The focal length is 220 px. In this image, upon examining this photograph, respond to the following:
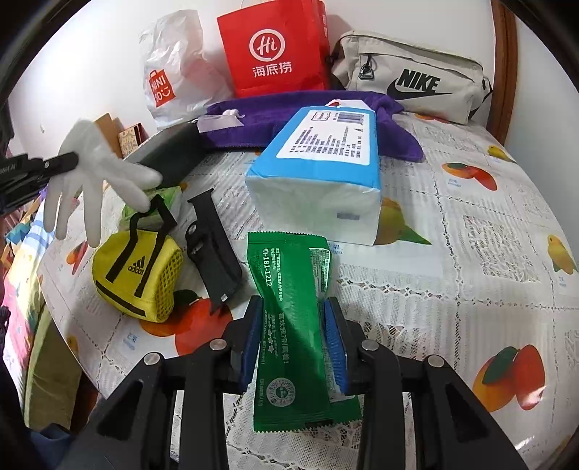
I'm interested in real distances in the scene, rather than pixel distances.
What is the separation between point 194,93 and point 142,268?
1.571ft

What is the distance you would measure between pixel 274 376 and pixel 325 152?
0.138 m

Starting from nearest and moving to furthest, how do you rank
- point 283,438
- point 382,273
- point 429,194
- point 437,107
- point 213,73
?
1. point 283,438
2. point 382,273
3. point 429,194
4. point 437,107
5. point 213,73

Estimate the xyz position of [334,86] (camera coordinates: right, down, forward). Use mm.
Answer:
(97, -378, 426)

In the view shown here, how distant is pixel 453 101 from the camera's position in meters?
0.300

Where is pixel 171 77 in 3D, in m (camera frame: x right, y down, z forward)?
(-0.290, -0.397, 0.352)

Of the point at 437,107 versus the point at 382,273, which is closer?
the point at 382,273

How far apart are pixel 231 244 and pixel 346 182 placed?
0.105 meters

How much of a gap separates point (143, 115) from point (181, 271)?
0.899 meters

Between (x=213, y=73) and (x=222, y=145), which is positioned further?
(x=213, y=73)

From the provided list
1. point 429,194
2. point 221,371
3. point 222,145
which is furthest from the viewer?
point 222,145

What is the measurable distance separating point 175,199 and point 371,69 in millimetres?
435

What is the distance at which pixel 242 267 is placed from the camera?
0.161 metres

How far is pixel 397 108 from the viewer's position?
341mm

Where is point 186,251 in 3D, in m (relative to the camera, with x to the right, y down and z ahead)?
(-0.095, 0.005, 0.181)

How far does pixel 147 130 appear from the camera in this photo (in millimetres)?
699

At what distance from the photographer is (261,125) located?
0.831ft

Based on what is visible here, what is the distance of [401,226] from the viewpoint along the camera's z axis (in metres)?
0.170

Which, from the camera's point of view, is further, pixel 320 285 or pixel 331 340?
pixel 320 285

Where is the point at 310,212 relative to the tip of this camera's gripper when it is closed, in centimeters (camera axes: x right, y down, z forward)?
(1.0, -5.9, 2.0)

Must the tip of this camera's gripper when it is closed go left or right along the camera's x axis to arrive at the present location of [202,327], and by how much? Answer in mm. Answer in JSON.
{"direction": "left", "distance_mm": 63}

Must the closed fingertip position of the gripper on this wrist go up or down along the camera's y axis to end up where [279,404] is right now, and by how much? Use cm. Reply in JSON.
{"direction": "down", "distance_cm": 3.5}

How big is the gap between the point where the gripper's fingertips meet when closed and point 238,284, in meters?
0.046

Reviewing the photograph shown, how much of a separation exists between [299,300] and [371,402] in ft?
0.231

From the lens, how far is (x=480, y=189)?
0.618 feet

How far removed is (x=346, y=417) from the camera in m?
0.080

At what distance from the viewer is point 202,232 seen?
188 millimetres
